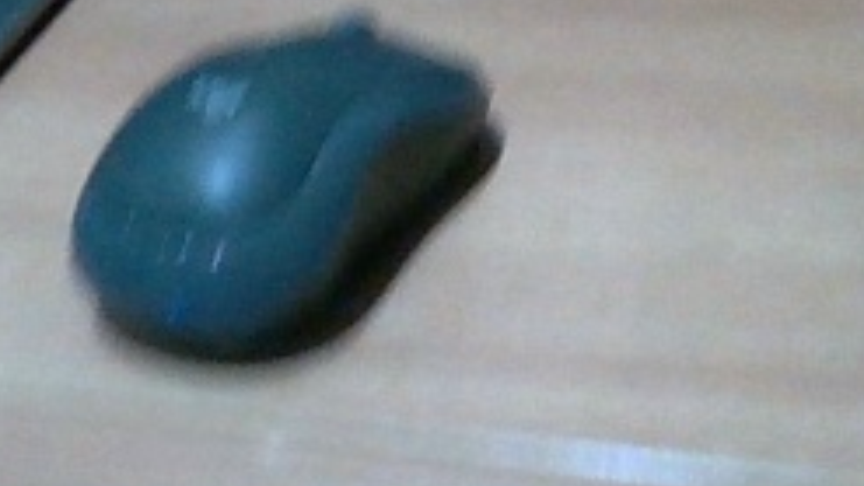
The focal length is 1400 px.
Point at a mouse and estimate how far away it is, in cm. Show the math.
Position in the image: (267, 183)
Edge pixels: (172, 76), (363, 267)
Size in pixels = √((363 − 172)² + (267 − 76)²) = 270 px
Physical size ≈ 5.2 cm
Depth = focal length × physical size / size in pixels = 1400 × 5.2 / 270 = 27.0 cm
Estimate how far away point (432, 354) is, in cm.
25.1
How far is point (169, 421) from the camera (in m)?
0.247
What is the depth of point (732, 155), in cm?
28.9
